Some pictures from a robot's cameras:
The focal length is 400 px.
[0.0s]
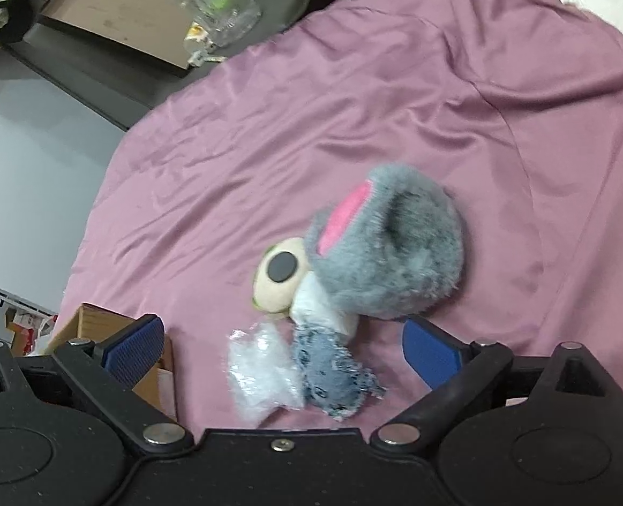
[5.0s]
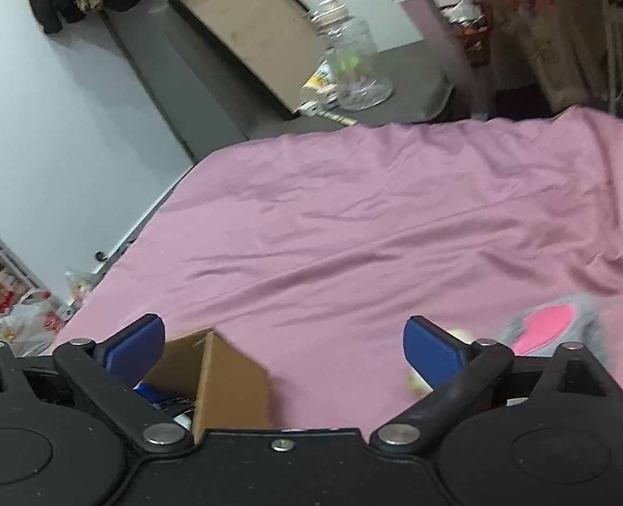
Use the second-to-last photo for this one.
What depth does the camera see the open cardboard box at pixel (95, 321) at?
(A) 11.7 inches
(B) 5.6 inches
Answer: A
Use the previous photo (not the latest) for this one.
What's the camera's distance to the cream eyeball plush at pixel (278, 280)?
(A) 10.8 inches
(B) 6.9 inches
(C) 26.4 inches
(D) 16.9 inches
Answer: A
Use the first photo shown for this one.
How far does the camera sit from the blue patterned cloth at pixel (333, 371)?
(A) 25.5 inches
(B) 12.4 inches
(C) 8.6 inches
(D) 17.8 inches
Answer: C
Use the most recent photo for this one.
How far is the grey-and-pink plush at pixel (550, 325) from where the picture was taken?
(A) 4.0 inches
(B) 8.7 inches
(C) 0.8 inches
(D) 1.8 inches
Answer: B
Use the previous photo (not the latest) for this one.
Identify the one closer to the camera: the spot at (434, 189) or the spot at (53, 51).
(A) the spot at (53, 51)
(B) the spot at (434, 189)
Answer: B
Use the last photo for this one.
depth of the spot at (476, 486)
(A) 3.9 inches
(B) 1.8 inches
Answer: B
